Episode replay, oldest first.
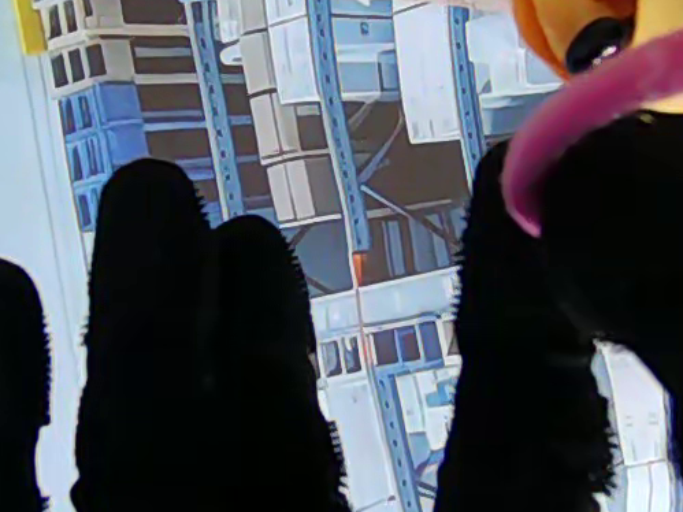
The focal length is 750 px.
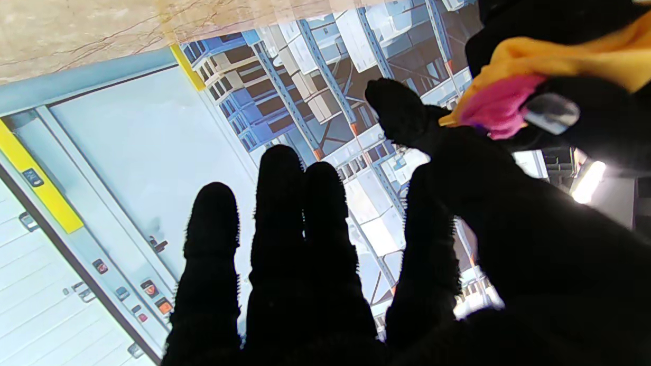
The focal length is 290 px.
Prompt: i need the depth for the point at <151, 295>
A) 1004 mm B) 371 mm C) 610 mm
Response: B) 371 mm

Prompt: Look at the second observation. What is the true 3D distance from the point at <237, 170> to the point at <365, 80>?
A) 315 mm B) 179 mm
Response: A) 315 mm

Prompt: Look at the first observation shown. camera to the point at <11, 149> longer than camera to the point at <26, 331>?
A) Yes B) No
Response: A) Yes

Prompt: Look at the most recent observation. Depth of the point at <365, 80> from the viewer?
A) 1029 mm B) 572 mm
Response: B) 572 mm

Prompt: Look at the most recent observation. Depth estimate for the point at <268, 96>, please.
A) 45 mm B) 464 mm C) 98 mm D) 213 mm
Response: B) 464 mm

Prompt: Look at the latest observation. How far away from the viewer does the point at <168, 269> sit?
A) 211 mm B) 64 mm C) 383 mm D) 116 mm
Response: C) 383 mm

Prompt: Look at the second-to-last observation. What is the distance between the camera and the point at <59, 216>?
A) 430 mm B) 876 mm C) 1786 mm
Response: A) 430 mm

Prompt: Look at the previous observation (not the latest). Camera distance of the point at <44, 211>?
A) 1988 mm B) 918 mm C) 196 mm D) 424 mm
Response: D) 424 mm

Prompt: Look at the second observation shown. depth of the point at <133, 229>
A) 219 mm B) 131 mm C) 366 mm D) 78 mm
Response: C) 366 mm

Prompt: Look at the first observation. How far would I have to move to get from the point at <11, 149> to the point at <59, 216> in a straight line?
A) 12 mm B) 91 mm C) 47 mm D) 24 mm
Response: C) 47 mm

